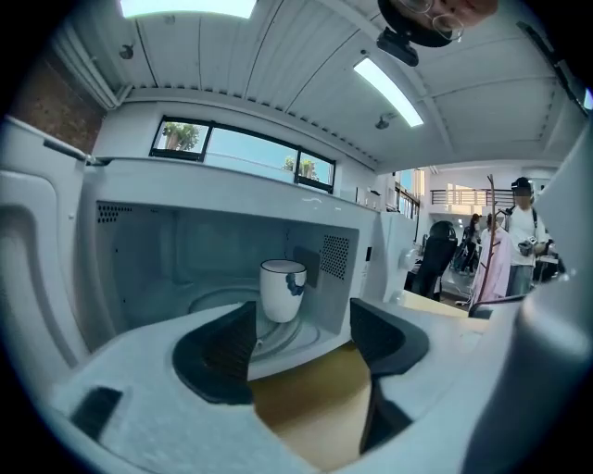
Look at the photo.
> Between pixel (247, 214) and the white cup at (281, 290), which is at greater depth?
white cup at (281, 290)
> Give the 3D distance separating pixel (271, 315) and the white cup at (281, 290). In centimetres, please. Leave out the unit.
5.5
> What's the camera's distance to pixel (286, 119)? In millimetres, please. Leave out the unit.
1978
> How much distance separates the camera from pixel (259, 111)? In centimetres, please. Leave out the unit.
176.4
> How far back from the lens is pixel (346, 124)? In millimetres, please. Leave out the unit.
2011
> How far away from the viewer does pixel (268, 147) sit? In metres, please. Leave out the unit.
2.294
